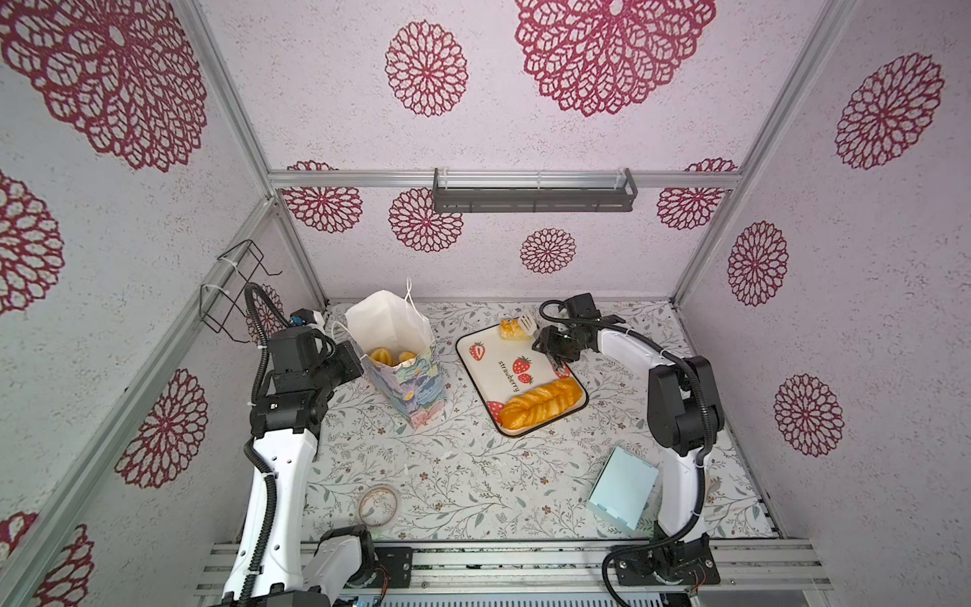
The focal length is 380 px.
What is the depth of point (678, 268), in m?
1.197
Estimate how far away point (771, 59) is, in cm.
77.0
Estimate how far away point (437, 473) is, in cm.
88.3
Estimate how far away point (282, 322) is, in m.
0.614
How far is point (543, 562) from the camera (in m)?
0.774
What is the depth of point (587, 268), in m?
1.207
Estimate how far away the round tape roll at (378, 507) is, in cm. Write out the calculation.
Opposite edges: (358, 507), (397, 507)
Actual span ≈ 8.7 cm
Span in the image = 397 − 358 = 39 px
Depth = focal length × actual span / span in the image = 380 × 8.7 / 39 = 84.8 cm
